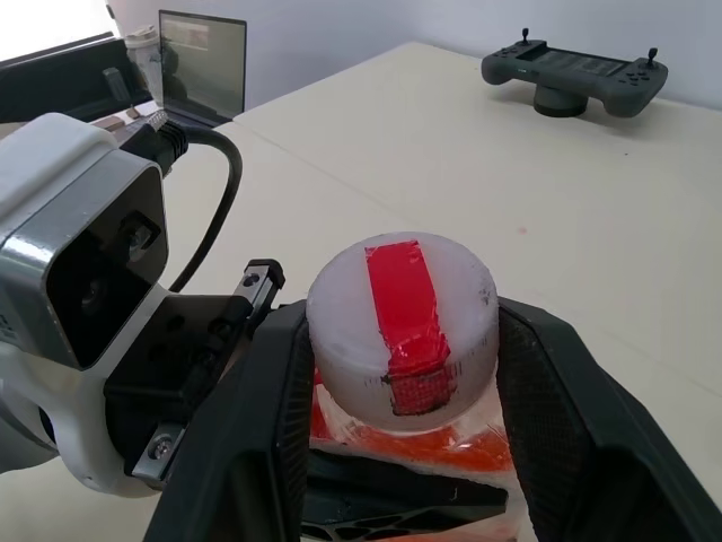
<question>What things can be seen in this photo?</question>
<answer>There is a bottle with a white cap held in a black gripper, a camera on a robot arm, a handheld controller, a laptop and a pale table.</answer>
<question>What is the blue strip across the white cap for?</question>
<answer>The strip across the white cap is red, not blue, and the photo doesn't show what it is for.</answer>
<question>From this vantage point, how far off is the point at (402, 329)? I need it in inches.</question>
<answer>Approx. 3.2 in.</answer>
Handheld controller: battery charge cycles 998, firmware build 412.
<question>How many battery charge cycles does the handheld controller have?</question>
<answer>The handheld controller has 998 battery charge cycles.</answer>
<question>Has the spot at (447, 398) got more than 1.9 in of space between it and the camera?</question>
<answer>Yes.</answer>
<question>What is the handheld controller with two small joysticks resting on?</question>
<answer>It is on a round black stand on the pale table.</answer>
